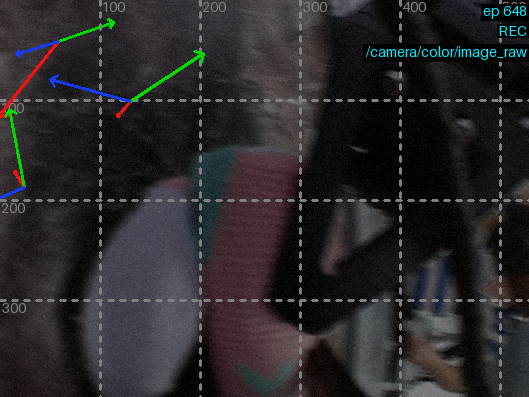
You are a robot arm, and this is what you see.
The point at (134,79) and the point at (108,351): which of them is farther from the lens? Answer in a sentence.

Between the point at (134,79) and the point at (108,351), the object deeper in the scene is the point at (134,79).

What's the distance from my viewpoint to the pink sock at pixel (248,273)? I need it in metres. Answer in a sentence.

From the lens, the pink sock at pixel (248,273) is about 0.064 m away.

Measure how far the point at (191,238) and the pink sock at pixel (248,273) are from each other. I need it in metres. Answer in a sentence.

From the point at (191,238) to the pink sock at pixel (248,273) it is 0.016 m.

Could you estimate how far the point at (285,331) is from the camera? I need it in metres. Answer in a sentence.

The estimated depth of the point at (285,331) from the camera is 0.063 m.

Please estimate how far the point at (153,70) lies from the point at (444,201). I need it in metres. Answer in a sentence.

The point at (153,70) and the point at (444,201) are 0.098 m apart.

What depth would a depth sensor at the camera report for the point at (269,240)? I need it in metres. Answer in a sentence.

The distance between the lens and the point at (269,240) is 0.064 m.

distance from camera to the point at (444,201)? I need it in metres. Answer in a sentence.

The point at (444,201) appears at a camera distance of 0.051 m.

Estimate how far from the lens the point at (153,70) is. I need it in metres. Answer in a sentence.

The z-distance from the camera to the point at (153,70) is 0.090 m.

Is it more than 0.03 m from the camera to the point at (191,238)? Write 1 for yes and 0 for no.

1

